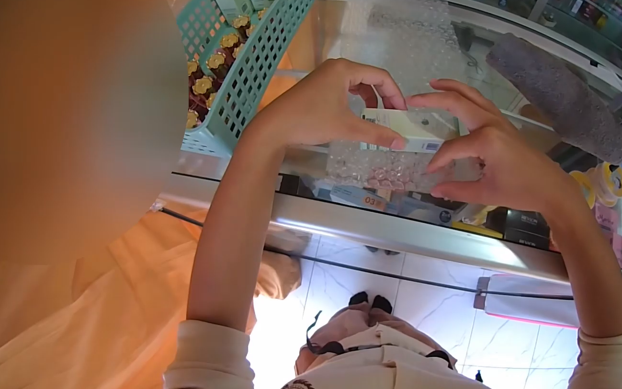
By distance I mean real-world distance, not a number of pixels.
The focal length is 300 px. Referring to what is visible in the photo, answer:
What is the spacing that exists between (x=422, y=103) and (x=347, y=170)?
0.095 meters

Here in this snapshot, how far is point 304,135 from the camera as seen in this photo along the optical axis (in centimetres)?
23.4

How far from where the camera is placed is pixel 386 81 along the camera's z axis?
0.244 metres

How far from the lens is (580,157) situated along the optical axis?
1.743 feet

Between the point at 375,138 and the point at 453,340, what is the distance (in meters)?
1.205

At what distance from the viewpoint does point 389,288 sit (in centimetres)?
118.7

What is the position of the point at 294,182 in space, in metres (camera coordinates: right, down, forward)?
(-0.022, -0.016, 0.388)

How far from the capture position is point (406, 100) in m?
0.251

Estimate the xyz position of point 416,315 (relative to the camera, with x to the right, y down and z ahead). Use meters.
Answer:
(0.449, 0.519, 1.129)

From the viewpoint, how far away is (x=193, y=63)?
0.281 meters

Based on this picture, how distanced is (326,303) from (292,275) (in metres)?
0.196

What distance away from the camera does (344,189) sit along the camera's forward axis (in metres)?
0.332

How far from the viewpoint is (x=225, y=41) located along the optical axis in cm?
28.5

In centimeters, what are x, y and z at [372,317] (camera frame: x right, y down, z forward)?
(25.2, 51.2, 113.2)

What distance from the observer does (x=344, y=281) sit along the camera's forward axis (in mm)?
1238
